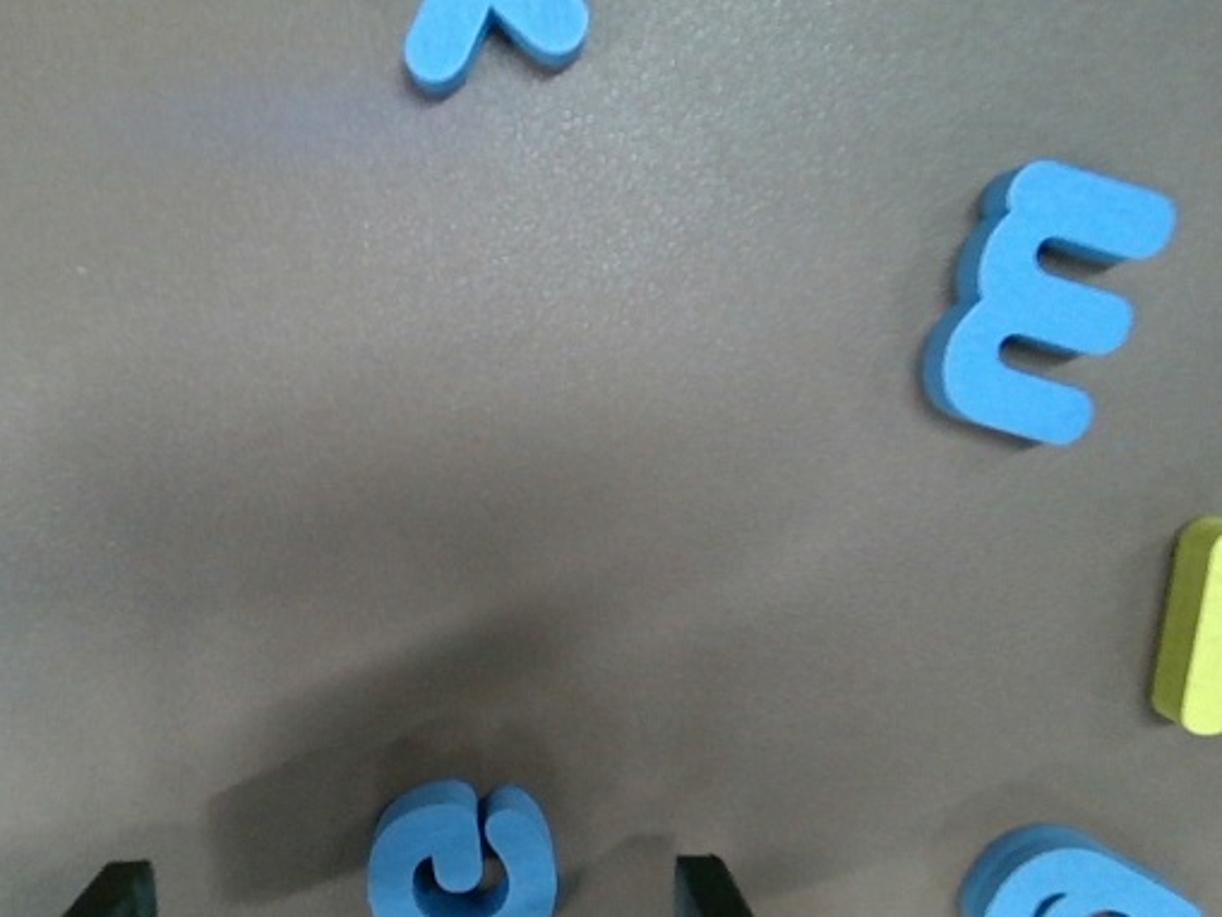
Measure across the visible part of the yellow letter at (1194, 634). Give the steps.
Actual span ≈ 3.3 cm
Edge pixels: (1194, 519), (1194, 733)
Span in the image = 733 − 519 = 214 px
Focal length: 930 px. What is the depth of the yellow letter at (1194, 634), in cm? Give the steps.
Depth = focal length × actual span ÷ span in the image = 930 × 3.3 ÷ 214 = 14.3 cm
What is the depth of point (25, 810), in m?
0.155
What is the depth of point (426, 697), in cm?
15.0
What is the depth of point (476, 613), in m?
0.147
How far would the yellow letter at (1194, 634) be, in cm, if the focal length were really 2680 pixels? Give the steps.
Depth = focal length × actual span ÷ span in the image = 2680 × 3.3 ÷ 214 = 41.3 cm
